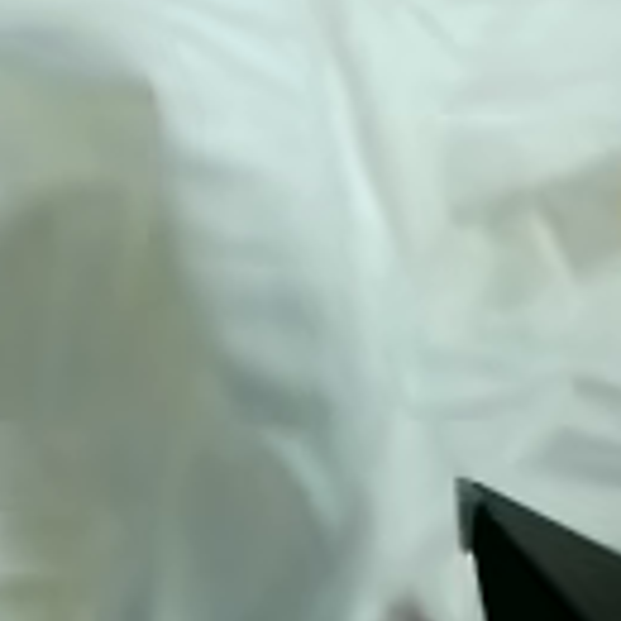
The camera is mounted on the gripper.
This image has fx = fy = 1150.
Prompt: Please identify which of the surface at (413, 31) and the surface at (126, 589) is nearest the camera.
Response: surface at (126, 589)

Prompt: How far away from the viewer does the surface at (398, 384) sit, in meters? Number only.
Response: 0.310

Prompt: Please report the distance between the lens and the surface at (346, 523). (in meters) Number only.
Response: 0.295

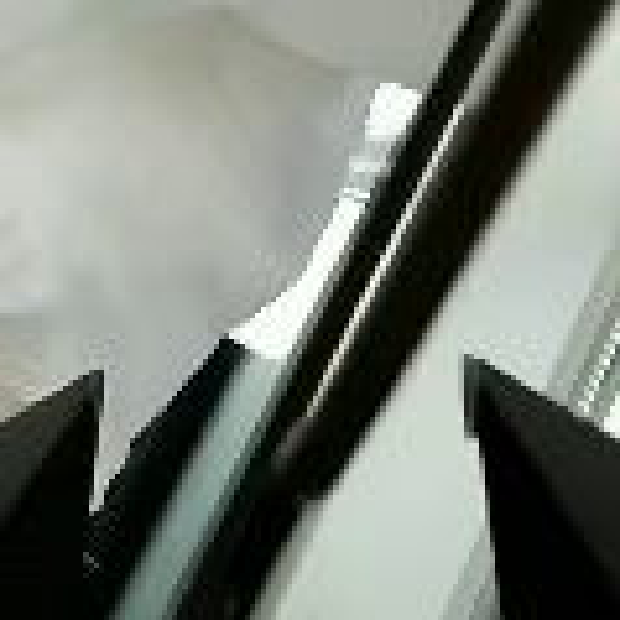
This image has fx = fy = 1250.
Prompt: How far away from the viewer does the surface at (570, 184) sit, in meters? Number only.
Response: 0.408

Prompt: Please report the distance between the lens and the surface at (388, 283). (in meters) Number only.
Response: 0.377

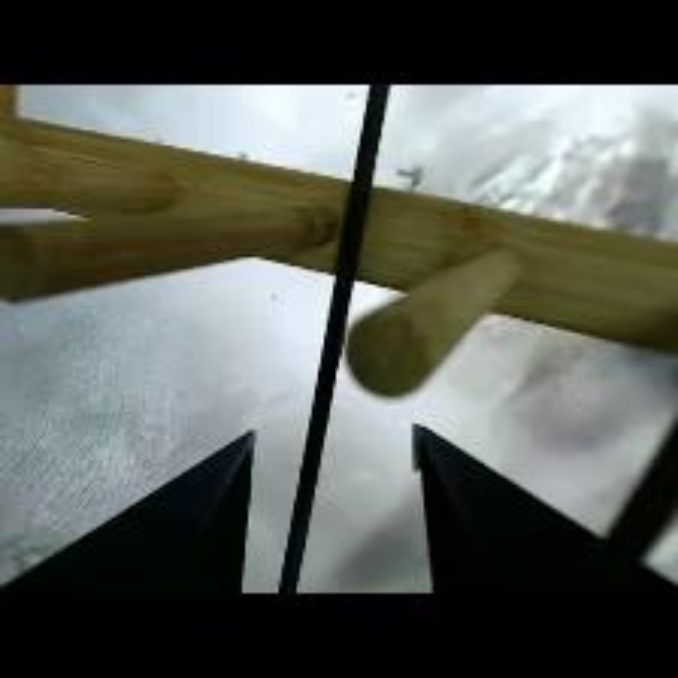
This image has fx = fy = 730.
Prompt: How far away from the viewer does the surface at (640, 325) sit, in meters? Number only.
Response: 0.109

Prompt: Please report the distance between the lens and the surface at (252, 352). (in meters) Number only.
Response: 0.183

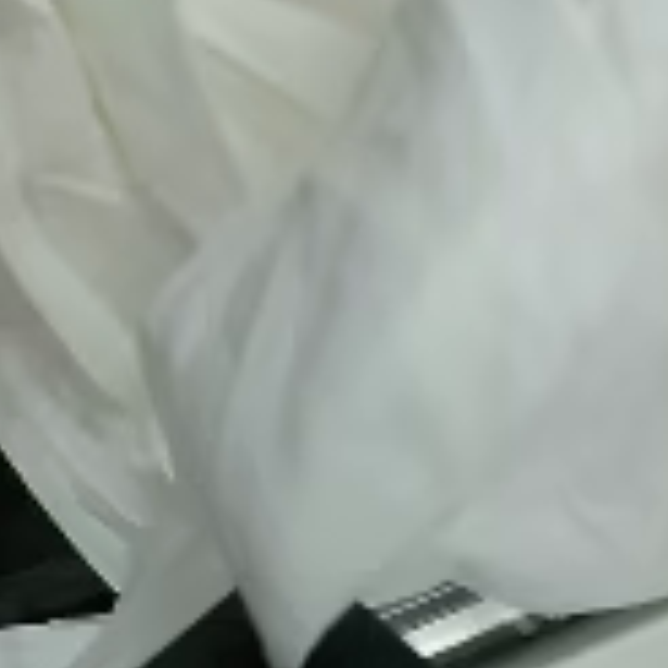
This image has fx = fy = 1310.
Prompt: How far away from the viewer does the surface at (46, 567) sit, in meters? Number only.
Response: 0.279

Prompt: Please report the distance between the lens and the surface at (24, 486). (in meters) Number only.
Response: 0.275

